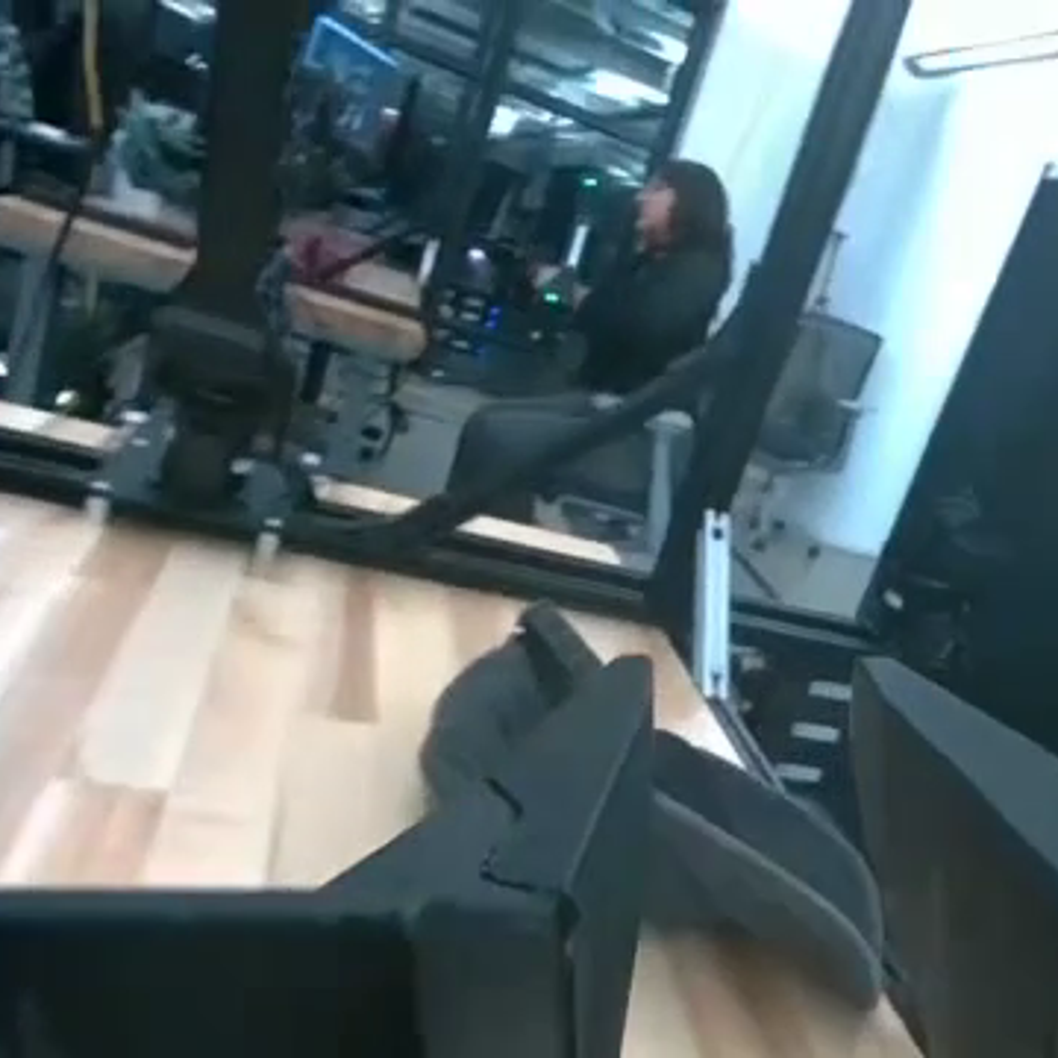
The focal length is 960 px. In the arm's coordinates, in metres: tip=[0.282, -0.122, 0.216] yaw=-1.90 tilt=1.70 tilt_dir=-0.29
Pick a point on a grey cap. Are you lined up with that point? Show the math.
Grey cap: pixel (498, 706)
Spot straight below the gripper: below the image
Error right in the image ~ -0.055 m
Error up in the image ~ 0.350 m
Image right, in the arm's axes = (cos(yaw), sin(yaw)) = (cos(-1.90), sin(-1.90)) = (-0.323, -0.946)
Image up, in the arm's axes = (-sin(yaw), cos(yaw)) = (0.946, -0.323)
Move = error right * image right + error up * image up = -0.055 * (-0.323, -0.946) + 0.350 * (0.946, -0.323) = (0.349, -0.061) m
New position = tip + move = (0.282, -0.122) + (0.349, -0.061) = (0.631, -0.183) m
Distance to move = sqrt(0.349**2 + (-0.061)**2) = 0.354 m
Lined up (within 0.02 m)? 0.354 >= 0.02, so no
